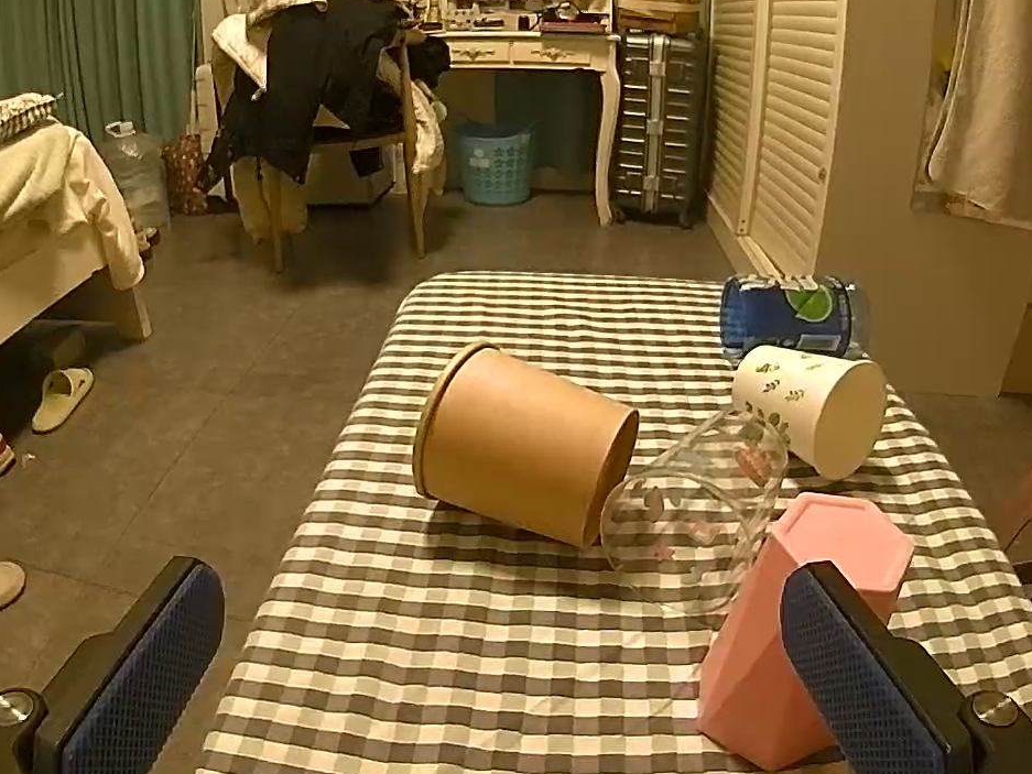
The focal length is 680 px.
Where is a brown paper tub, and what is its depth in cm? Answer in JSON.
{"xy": [517, 445], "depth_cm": 30.3}
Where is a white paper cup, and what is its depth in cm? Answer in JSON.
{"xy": [829, 405], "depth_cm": 33.7}
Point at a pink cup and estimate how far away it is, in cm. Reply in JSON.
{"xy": [756, 708], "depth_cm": 20.8}
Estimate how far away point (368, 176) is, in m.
2.432
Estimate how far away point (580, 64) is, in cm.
216.3
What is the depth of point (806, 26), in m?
1.402
